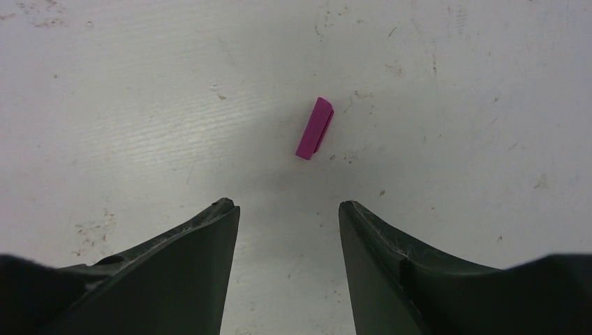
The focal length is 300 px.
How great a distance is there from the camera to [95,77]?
0.193m

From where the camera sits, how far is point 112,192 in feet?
0.661

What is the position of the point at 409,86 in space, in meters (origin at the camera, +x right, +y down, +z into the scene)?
(0.083, -0.058, 0.216)

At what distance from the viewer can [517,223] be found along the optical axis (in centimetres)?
23.8

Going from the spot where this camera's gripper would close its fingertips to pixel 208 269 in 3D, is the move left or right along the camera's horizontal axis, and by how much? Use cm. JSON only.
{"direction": "left", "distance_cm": 2.5}

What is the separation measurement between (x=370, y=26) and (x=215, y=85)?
0.114 metres

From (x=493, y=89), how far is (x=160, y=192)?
0.252 metres

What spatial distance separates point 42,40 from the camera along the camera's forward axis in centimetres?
18.7

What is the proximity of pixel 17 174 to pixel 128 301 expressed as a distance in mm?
206

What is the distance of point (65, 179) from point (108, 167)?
0.029 metres

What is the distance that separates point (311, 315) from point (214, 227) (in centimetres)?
15.6

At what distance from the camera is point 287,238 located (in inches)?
8.59

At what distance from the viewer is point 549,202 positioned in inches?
9.43

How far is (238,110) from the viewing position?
0.205 metres

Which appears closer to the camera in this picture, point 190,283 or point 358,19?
point 190,283

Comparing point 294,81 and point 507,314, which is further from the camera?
point 294,81

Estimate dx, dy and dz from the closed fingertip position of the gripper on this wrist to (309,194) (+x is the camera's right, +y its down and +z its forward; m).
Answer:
(0.014, 0.001, 0.067)

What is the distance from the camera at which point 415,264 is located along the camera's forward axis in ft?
0.230

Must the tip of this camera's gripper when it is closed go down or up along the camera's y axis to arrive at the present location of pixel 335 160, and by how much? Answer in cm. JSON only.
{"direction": "up", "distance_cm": 2.3}

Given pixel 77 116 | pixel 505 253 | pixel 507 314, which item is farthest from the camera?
pixel 505 253

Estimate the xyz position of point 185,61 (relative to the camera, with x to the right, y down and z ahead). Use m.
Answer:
(-0.071, -0.069, 0.198)

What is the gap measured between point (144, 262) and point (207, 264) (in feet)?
0.097

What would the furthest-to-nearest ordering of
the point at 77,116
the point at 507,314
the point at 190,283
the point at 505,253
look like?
the point at 505,253, the point at 77,116, the point at 190,283, the point at 507,314

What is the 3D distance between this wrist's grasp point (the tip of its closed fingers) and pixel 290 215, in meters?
0.069

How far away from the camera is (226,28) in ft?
0.651

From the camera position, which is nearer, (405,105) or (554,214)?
(405,105)

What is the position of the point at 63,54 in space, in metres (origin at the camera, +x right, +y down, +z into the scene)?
(-0.146, -0.071, 0.189)
